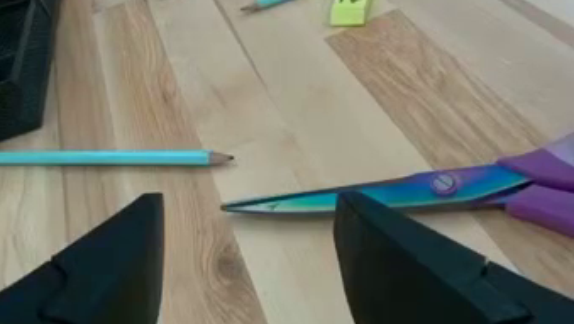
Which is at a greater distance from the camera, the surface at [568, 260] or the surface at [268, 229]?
The surface at [268, 229]
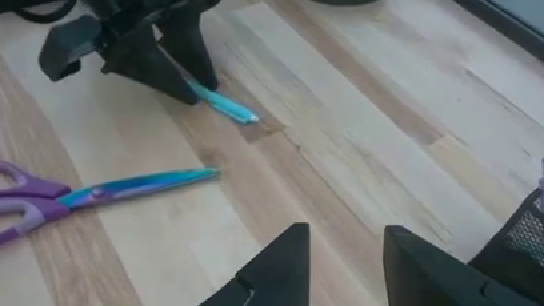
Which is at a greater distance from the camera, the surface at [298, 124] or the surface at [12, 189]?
The surface at [298, 124]
